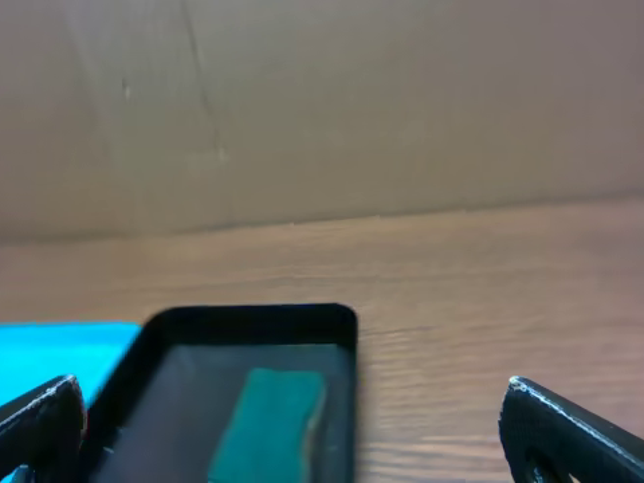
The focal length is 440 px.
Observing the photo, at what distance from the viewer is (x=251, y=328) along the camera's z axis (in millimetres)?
386

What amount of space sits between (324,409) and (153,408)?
0.452 ft

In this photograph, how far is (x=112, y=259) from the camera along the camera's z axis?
0.594 meters

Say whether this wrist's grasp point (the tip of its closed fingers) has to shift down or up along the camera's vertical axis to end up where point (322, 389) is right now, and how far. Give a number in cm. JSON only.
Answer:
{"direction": "down", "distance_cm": 7.0}

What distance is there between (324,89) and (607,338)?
1.321 ft

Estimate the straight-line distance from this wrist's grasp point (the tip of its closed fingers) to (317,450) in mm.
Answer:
221

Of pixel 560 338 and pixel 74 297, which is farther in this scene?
pixel 74 297

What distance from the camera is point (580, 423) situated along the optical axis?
2.90 inches

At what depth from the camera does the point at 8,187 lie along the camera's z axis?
2.088ft

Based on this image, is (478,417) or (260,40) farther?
(260,40)

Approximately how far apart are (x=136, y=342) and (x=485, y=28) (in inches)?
20.02

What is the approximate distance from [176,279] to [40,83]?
33.0cm

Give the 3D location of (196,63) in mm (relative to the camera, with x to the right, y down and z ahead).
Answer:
(-160, -226, 542)

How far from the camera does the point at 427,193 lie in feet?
2.041

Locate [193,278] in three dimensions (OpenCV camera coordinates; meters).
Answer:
(-0.157, 0.045, 0.524)

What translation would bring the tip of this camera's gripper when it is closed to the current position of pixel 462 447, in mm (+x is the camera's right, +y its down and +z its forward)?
(98, 99, 194)

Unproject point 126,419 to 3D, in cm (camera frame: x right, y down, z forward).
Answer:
(-15.0, 13.7, 32.4)

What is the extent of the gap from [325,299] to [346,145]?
23.5cm

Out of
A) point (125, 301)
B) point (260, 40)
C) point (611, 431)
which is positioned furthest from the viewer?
point (260, 40)

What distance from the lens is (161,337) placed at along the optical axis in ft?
1.260

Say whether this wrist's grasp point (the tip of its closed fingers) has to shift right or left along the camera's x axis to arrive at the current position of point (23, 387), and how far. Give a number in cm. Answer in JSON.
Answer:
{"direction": "left", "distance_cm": 25.9}

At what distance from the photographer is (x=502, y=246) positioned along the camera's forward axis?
0.521 metres

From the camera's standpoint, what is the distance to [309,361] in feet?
1.207

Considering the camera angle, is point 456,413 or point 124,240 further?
point 124,240

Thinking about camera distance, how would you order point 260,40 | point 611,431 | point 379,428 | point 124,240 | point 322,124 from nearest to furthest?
point 611,431 < point 379,428 < point 260,40 < point 322,124 < point 124,240

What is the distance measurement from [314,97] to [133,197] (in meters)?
0.308

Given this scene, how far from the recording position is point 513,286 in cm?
44.6
